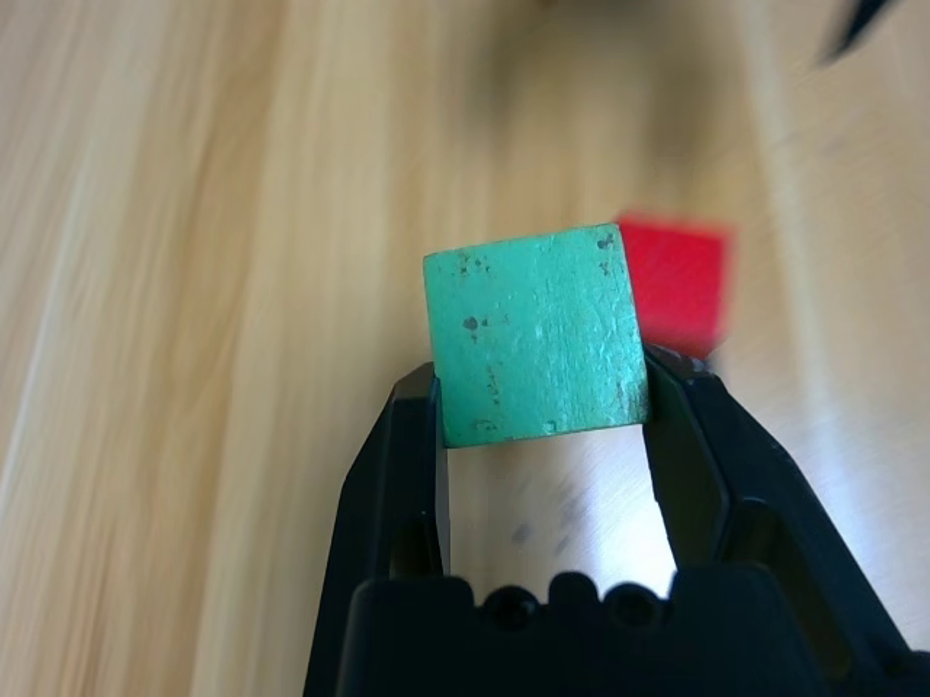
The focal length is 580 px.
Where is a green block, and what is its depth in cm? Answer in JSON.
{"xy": [535, 334], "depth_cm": 11.8}
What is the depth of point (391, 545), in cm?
7.9
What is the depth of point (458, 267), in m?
0.12
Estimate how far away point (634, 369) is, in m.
0.12
